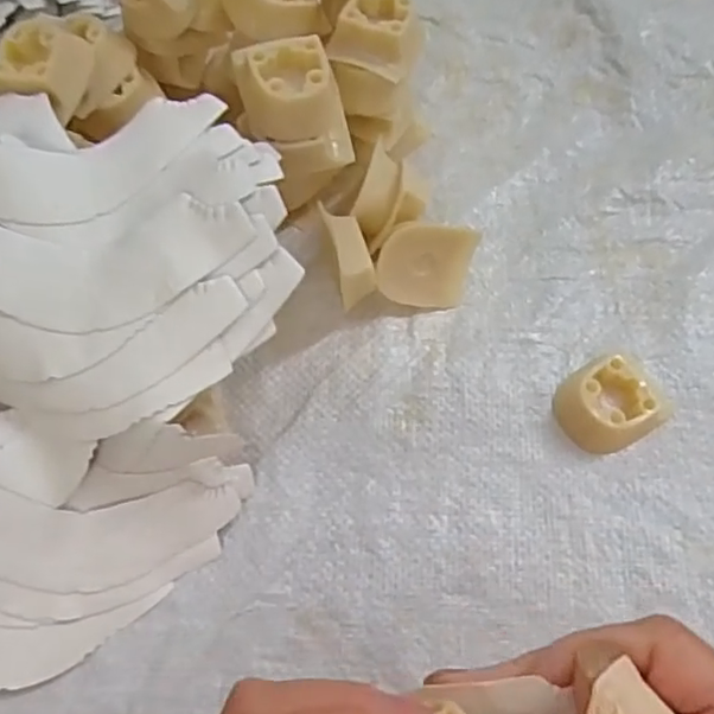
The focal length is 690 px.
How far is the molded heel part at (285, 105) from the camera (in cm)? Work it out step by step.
Edge pixels: (276, 40), (310, 173)
Physical span ≈ 5.7 cm
Apparent span = √((310 − 276)² + (173 − 40)²) = 137 px
Distance = focal length × physical span / apparent span = 690 × 5.7 / 137 = 28.7 cm
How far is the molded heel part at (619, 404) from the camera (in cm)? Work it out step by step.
Edge pixels: (565, 433), (647, 375)
Physical span ≈ 4.4 cm
Apparent span = √((647 − 565)² + (433 − 375)²) = 100 px
Distance = focal length × physical span / apparent span = 690 × 4.4 / 100 = 30.4 cm
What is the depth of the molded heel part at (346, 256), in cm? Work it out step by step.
Edge pixels: (319, 201), (348, 311)
Physical span ≈ 5.1 cm
Apparent span = √((348 − 319)² + (311 − 201)²) = 114 px
Distance = focal length × physical span / apparent span = 690 × 5.1 / 114 = 30.9 cm
